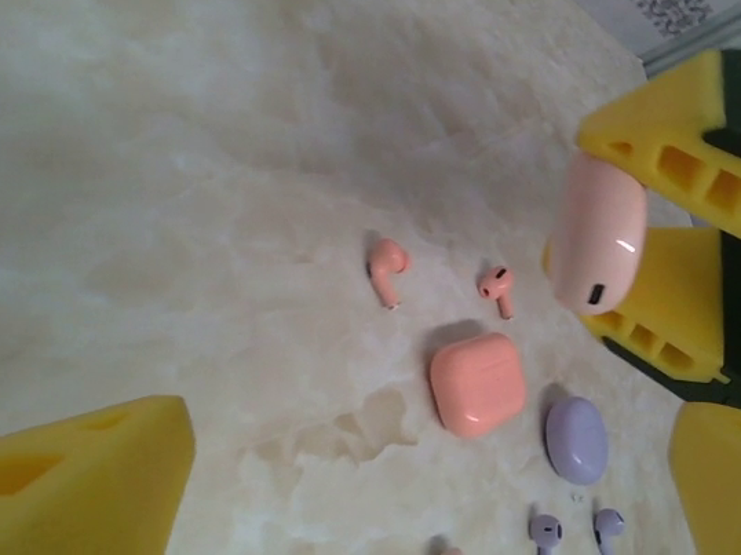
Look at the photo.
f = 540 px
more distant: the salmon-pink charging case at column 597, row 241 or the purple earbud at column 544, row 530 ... purple earbud
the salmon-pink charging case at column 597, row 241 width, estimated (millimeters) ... 23
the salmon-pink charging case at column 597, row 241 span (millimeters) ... 41
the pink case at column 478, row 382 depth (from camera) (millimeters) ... 257
